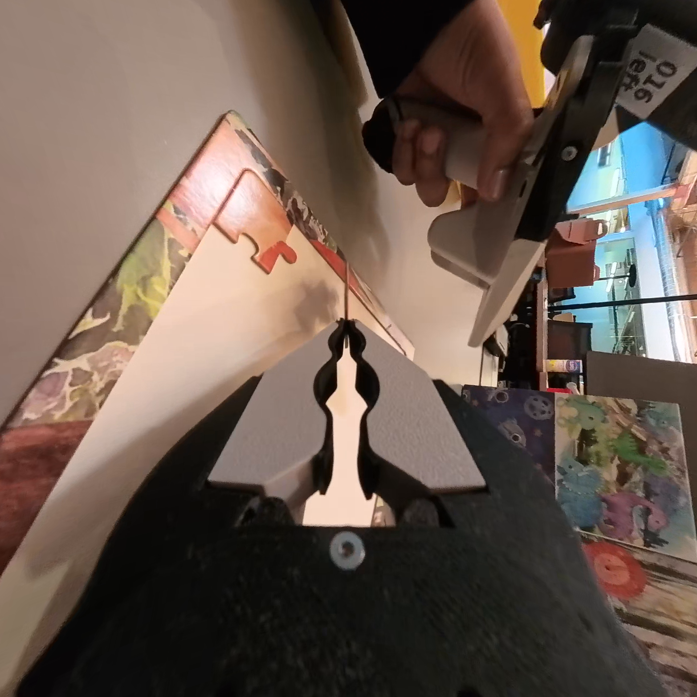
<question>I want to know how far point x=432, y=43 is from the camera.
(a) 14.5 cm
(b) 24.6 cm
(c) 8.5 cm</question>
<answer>a</answer>
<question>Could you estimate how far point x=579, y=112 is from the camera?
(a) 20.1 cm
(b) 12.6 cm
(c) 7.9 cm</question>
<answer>b</answer>
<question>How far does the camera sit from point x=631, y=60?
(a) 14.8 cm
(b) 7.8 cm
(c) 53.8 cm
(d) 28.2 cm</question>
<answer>a</answer>
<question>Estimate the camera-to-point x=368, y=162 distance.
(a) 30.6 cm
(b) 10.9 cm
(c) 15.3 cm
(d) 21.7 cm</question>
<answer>d</answer>
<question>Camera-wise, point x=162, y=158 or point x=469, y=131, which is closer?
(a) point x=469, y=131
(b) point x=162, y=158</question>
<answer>b</answer>
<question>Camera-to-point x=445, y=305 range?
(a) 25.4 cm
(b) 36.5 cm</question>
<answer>b</answer>
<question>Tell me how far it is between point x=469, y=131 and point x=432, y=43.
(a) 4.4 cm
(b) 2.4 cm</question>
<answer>a</answer>
